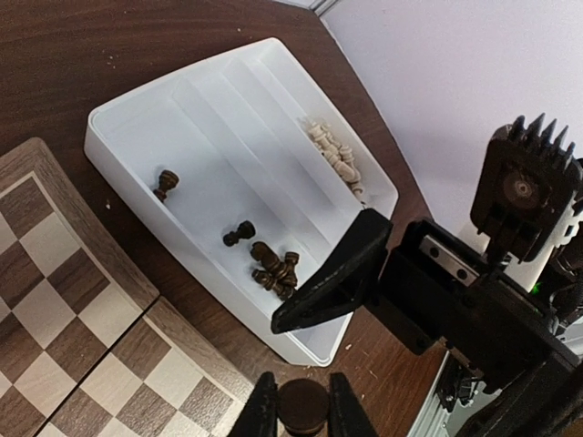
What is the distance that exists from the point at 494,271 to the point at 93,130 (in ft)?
0.839

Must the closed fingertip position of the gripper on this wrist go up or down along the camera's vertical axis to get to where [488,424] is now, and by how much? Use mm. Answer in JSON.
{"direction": "down", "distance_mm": 24}

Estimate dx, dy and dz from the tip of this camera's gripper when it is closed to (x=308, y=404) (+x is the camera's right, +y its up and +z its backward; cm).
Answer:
(0.1, 0.1, 1.4)

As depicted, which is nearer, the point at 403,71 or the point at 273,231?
the point at 273,231

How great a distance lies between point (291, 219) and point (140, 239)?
14.3cm

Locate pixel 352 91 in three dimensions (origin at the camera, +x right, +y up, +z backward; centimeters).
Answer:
(9.5, 24.7, -51.6)

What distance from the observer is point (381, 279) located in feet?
0.591

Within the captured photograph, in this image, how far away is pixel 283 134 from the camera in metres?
0.333

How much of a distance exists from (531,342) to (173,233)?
219mm

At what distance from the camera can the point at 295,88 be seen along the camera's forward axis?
37.0 centimetres

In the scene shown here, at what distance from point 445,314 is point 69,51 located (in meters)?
0.364

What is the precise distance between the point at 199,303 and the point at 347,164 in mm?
251

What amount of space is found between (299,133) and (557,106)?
484 mm

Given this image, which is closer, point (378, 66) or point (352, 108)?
point (352, 108)

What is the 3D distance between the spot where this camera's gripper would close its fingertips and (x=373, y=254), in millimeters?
82

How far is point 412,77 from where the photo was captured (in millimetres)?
549

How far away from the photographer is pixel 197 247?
198 millimetres

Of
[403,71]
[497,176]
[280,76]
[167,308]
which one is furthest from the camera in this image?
[403,71]

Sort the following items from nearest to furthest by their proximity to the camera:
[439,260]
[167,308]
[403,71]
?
[439,260] < [167,308] < [403,71]

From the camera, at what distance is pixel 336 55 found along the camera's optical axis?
1.734 ft

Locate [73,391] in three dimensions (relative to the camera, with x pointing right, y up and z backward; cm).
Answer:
(-13.2, -9.5, -12.7)

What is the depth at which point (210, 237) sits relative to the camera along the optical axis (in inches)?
9.72

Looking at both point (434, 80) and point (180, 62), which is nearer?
point (180, 62)

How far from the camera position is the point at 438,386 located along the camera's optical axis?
1.374 ft

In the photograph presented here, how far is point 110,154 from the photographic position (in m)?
0.175

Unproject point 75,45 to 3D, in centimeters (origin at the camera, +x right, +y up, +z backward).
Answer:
(-21.3, 17.2, -20.2)

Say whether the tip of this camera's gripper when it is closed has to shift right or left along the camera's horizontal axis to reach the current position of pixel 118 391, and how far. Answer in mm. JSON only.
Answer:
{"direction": "left", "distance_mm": 111}
